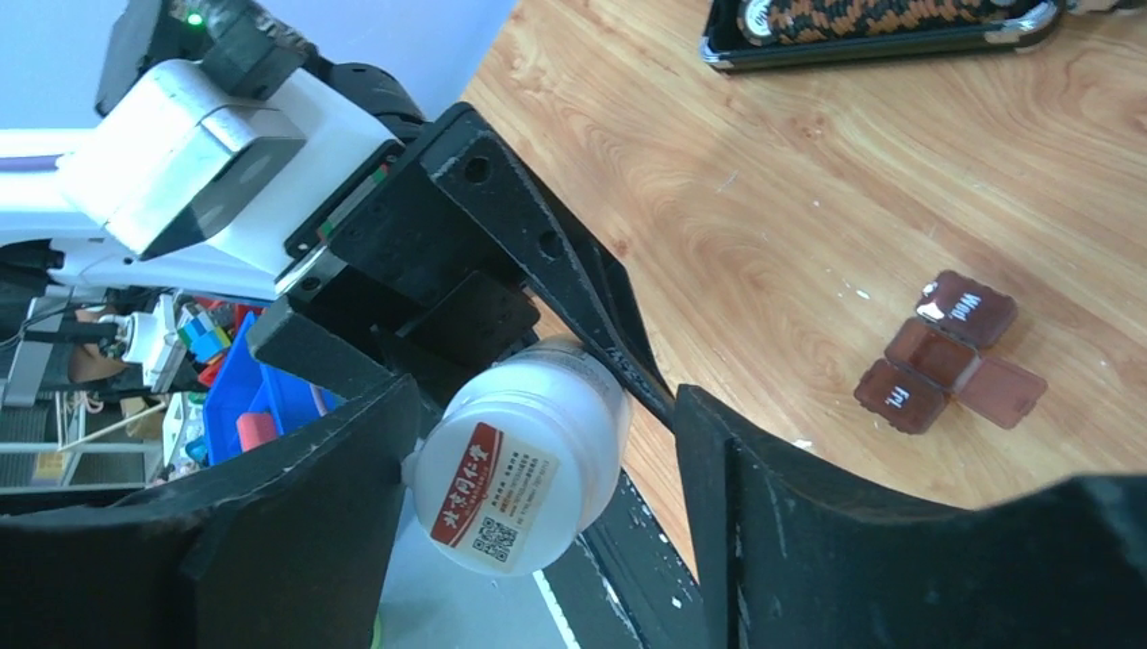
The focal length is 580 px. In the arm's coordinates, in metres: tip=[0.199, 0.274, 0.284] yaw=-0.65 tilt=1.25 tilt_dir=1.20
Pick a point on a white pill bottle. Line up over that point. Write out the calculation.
White pill bottle: at (511, 472)
Where the gripper would land: (601, 400)
Offset right in the image ≈ 0.004 m
Offset up in the image ≈ -0.020 m
Image right, in the arm's axes = (cos(yaw), sin(yaw)) = (cos(-0.65), sin(-0.65)) = (0.796, -0.605)
Image up, in the arm's axes = (-sin(yaw), cos(yaw)) = (0.605, 0.796)
Move = offset right × image right + offset up × image up = 0.004 × (0.796, -0.605) + (-0.020) × (0.605, 0.796) = (-0.009, -0.018) m
Goal = tip + move = (0.199, 0.274) + (-0.009, -0.018) = (0.190, 0.256) m
Length of the move = √((-0.009)² + (-0.018)²) = 0.02012 m
Lined up already (within 0.02 m)? 0.02012 ≥ 0.02, so no
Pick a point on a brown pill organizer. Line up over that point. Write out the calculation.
Brown pill organizer: at (933, 368)
Where the gripper would land: (601, 400)
Offset right in the image ≈ 0.050 m
Offset up in the image ≈ 0.035 m
Image right, in the arm's axes = (cos(yaw), sin(yaw)) = (cos(-0.65), sin(-0.65)) = (0.796, -0.605)
Image up, in the arm's axes = (-sin(yaw), cos(yaw)) = (0.605, 0.796)
Move = offset right × image right + offset up × image up = 0.050 × (0.796, -0.605) + 0.035 × (0.605, 0.796) = (0.061, -0.002) m
Goal = tip + move = (0.199, 0.274) + (0.061, -0.002) = (0.260, 0.272) m
Length of the move = √(0.061² + (-0.002)²) = 0.061 m
Lined up already (within 0.02 m)? 0.061 ≥ 0.02, so no
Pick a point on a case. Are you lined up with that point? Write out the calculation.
Case: at (1017, 33)
Where the gripper would land: (601, 400)
Offset right in the image ≈ 0.117 m
Offset up in the image ≈ 0.200 m
Image right, in the arm's axes = (cos(yaw), sin(yaw)) = (cos(-0.65), sin(-0.65)) = (0.796, -0.605)
Image up, in the arm's axes = (-sin(yaw), cos(yaw)) = (0.605, 0.796)
Move = offset right × image right + offset up × image up = 0.117 × (0.796, -0.605) + 0.200 × (0.605, 0.796) = (0.214, 0.088) m
Goal = tip + move = (0.199, 0.274) + (0.214, 0.088) = (0.413, 0.362) m
Length of the move = √(0.214² + 0.088²) = 0.231 m
Lined up (within 0.02 m)? 0.231 ≥ 0.02, so no
